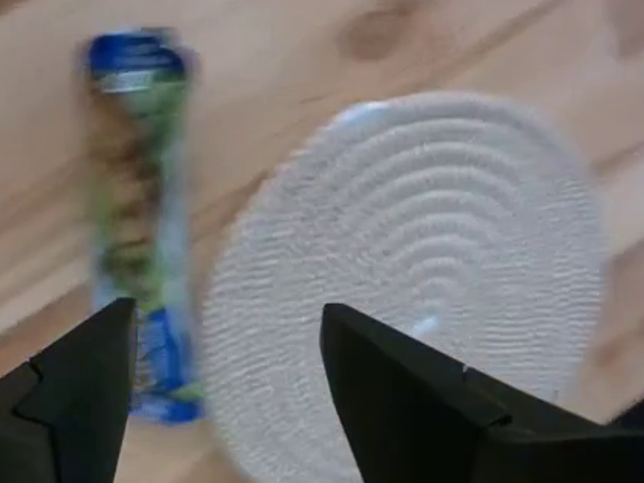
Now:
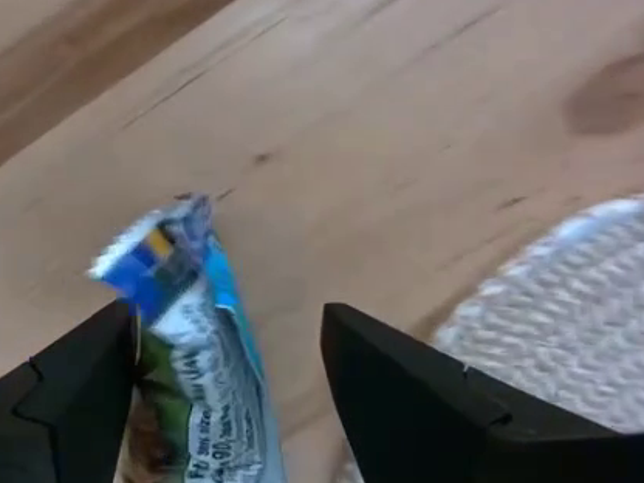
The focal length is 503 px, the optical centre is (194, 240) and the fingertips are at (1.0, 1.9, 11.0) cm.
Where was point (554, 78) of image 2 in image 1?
[332, 18]
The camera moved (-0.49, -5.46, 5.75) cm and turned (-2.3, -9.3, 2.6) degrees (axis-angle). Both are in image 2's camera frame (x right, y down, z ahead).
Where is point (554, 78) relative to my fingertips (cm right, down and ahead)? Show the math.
In image 1: (332, 18)
Lens distortion: small
With the camera's turn undone = (332, 18) rotated by (2.3, 9.3, -2.6) degrees = (417, -29)
Parallax in x = 417 - 554 = -137 px
Pixels from centre = 417 - 194 = 223 px
Depth = (focal length * move right - pixels from centre * move ahead) / parallax = (503 * (-0.49) - 223 * 5.75) / (-137) = (-246.47 - 1282.25) / (-137) = -1528.72 / (-137) = 11.2 cm
Right of the camera = (x - centre x) * depth / focal length = (554 - 194) * 11.2 / 503 = 8.0 cm
Down from the camera = (y - centre y) * depth / focal length = (78 - 240) * 11.2 / 503 = -3.6 cm
From the fingertips = (right, down, depth) - fingertips = (8.0, -3.6, 11.2) - (1.0, 1.9, 11.0) = (7.0, -5.5, 0.2) cm
If I closed now, would that point be between the fingertips? no
